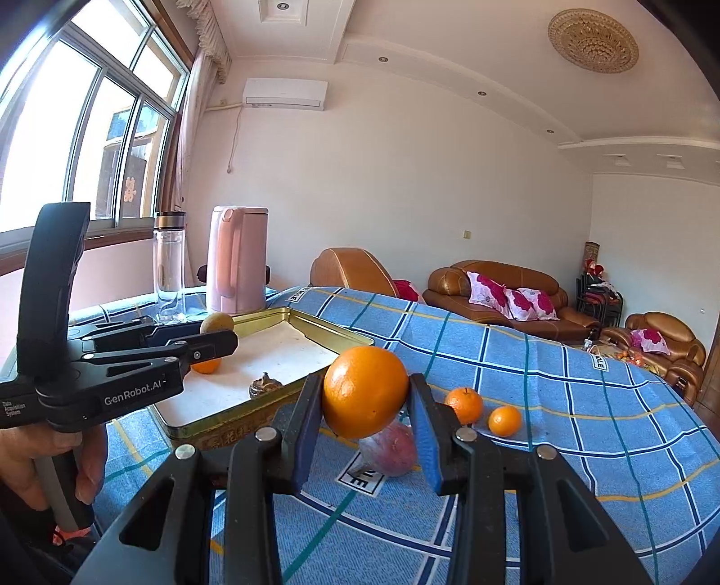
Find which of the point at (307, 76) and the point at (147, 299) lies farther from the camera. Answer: the point at (307, 76)
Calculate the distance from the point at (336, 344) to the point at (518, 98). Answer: ~3.43 meters
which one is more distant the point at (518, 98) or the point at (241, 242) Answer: the point at (518, 98)
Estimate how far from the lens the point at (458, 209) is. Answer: ~2.72 meters
